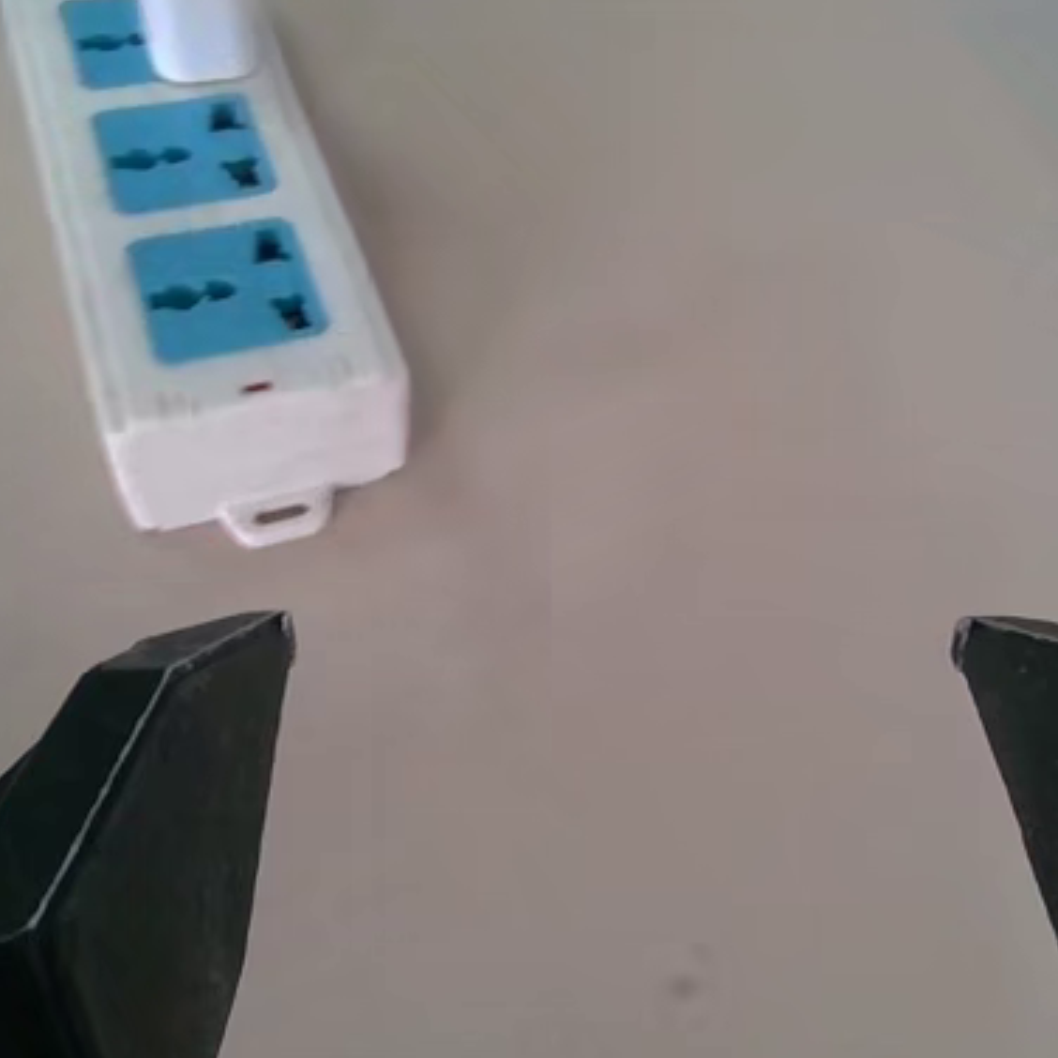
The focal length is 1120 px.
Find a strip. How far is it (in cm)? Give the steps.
Pixel: (201, 260)
Edges: (58, 246), (327, 174)
Apparent size = √((327 - 58)² + (246 - 174)²) = 278 px
Physical size ≈ 5.8 cm
Depth = focal length · physical size / apparent size = 1120 · 5.8 / 278 = 23.4 cm
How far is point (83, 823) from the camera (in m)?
0.064
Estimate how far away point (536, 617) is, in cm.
23.7
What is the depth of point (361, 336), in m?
0.221
